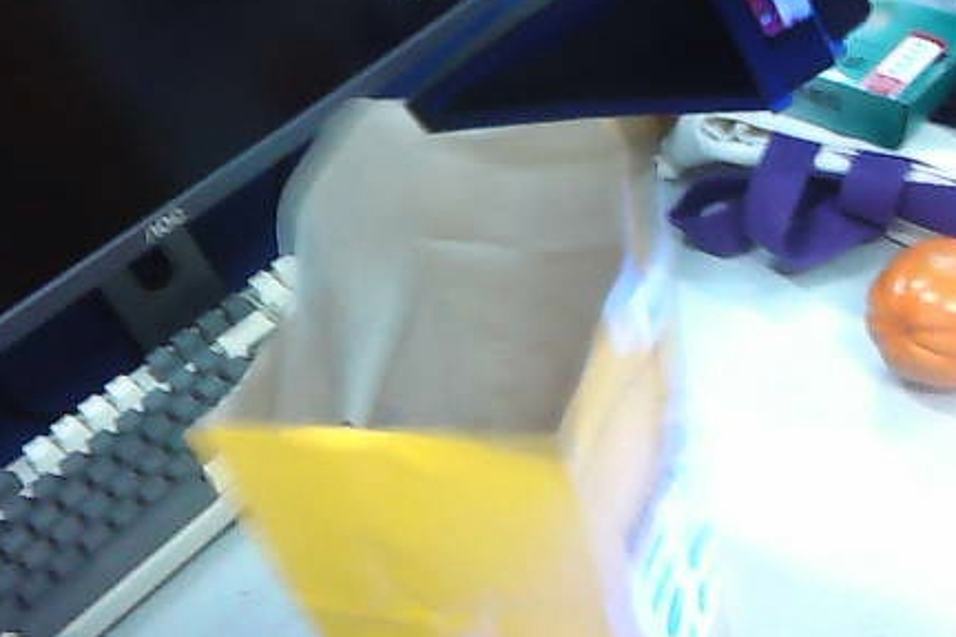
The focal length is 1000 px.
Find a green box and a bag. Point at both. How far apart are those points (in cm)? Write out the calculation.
Green box: pixel (850, 98), depth ≈ 61.0 cm
Bag: pixel (452, 445), depth ≈ 23.3 cm
Gap across the image ≈ 24.4 cm
Depth gap = 61.0 − 23.3 = 37.7 cm
Distance = √(gap across the image² + depth gap²) = √(24.4² + 37.7²) = 44.9 cm
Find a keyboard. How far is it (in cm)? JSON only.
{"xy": [69, 534], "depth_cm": 57.6}
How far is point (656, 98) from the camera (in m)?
0.224
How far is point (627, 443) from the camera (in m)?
0.271
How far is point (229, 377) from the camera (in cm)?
63.7
